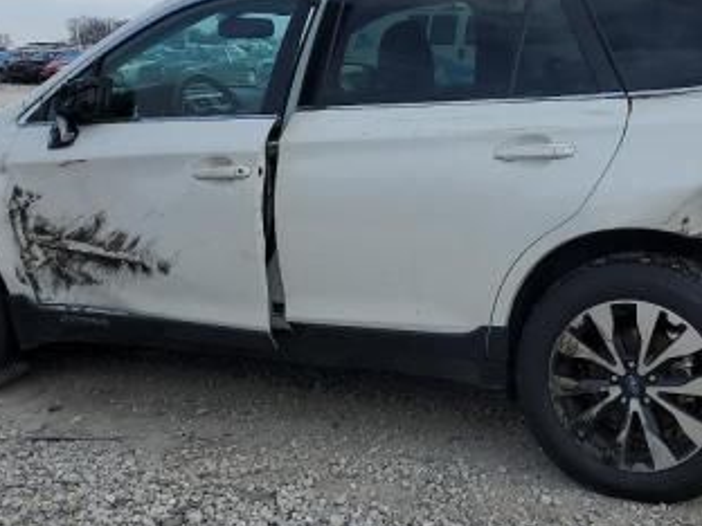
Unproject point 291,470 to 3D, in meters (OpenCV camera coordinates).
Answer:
(-0.22, 0.77, 4.31)

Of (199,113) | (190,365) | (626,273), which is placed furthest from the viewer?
(190,365)

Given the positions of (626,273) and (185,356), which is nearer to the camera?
(626,273)

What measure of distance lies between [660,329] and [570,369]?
352mm

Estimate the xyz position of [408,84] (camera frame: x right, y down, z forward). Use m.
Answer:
(0.21, -0.64, 4.15)

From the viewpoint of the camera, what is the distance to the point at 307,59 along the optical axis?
4333 millimetres

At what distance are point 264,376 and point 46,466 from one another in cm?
117

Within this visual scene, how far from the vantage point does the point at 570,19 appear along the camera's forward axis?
3.87 m

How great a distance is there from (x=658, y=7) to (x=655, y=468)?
4.98ft

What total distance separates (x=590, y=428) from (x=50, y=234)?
7.79 feet

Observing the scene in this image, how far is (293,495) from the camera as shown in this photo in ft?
13.4

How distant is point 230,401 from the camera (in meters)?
5.09

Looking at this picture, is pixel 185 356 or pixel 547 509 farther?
pixel 185 356

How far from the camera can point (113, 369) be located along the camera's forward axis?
18.4 ft

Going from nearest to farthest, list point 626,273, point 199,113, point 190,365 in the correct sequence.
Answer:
point 626,273 → point 199,113 → point 190,365

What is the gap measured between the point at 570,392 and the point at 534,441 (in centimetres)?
64

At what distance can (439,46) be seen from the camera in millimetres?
4115

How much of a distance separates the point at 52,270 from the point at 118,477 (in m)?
1.03

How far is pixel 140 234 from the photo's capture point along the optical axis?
183 inches

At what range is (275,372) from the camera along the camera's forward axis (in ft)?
17.7

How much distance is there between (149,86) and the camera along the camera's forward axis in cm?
475

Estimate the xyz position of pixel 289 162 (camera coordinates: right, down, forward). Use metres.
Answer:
(-0.22, -0.36, 4.25)

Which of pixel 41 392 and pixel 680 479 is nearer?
pixel 680 479
